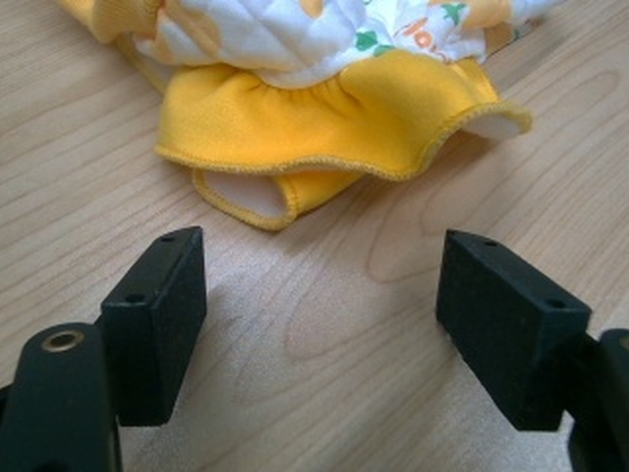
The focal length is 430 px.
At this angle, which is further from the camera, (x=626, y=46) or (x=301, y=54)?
(x=626, y=46)

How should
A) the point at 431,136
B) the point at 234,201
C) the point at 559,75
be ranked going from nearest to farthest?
the point at 431,136, the point at 234,201, the point at 559,75

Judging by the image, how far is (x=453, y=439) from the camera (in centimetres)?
9.5

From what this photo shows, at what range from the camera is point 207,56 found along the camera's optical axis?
0.112m

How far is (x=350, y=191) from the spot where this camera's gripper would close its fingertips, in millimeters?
26

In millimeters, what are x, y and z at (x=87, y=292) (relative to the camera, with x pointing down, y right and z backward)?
(14, -58, -105)

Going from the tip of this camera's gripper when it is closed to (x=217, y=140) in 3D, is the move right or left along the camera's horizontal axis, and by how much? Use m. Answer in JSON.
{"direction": "left", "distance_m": 0.026}

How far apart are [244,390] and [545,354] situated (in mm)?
61

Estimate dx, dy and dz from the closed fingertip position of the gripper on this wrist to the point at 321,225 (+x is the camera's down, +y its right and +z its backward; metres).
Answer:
(-0.011, 0.001, -0.006)

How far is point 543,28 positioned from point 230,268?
0.511 ft

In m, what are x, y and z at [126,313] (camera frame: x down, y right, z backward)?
(0.012, -0.029, -0.063)

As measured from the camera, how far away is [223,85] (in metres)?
0.114

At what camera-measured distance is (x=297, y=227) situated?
0.119 metres

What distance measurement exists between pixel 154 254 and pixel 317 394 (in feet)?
0.159

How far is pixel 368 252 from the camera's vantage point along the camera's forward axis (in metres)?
0.117

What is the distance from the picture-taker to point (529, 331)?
6.8cm

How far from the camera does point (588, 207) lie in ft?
0.427

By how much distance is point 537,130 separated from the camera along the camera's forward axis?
0.145 meters

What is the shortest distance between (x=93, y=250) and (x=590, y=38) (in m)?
0.193

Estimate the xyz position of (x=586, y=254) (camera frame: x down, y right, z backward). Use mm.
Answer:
(5, 74, -122)

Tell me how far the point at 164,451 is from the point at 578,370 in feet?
0.260

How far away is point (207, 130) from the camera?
110 mm

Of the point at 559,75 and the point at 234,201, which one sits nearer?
the point at 234,201

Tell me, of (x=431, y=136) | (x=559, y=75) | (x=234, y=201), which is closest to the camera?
(x=431, y=136)

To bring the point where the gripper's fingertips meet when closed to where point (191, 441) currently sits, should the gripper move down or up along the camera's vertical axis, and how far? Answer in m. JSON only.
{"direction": "down", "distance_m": 0.037}

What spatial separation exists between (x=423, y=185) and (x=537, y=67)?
0.074 meters

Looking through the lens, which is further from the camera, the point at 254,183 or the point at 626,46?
the point at 626,46
